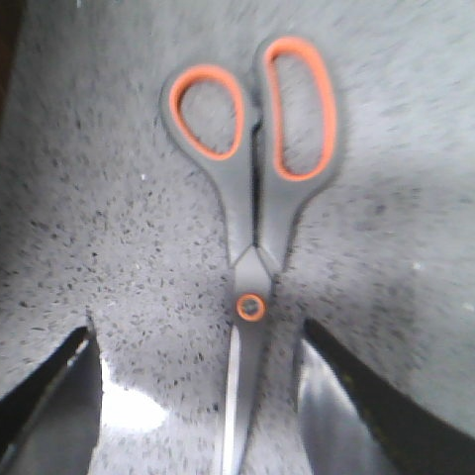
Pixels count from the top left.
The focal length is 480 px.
Prompt: How far sideways, vertically and forward or back is the scissors @ 255,189 from the tool tip, in mm? Leave out the unit. Use signs: + is right and down and forward.
Response: [+27, -12, +104]

